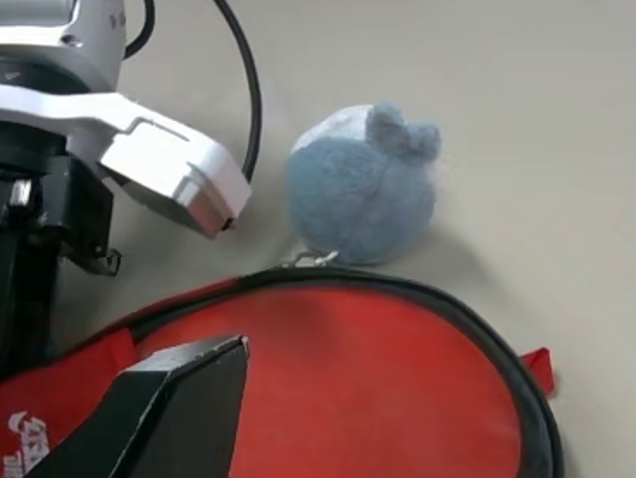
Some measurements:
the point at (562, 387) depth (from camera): 11.8 inches.
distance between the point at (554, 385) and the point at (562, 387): 0.2 inches.
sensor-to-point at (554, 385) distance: 11.8 inches.
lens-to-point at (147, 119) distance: 9.8 inches.
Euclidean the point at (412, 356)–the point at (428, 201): 3.4 inches.
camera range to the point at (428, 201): 13.3 inches.
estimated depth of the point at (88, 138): 10.0 inches.
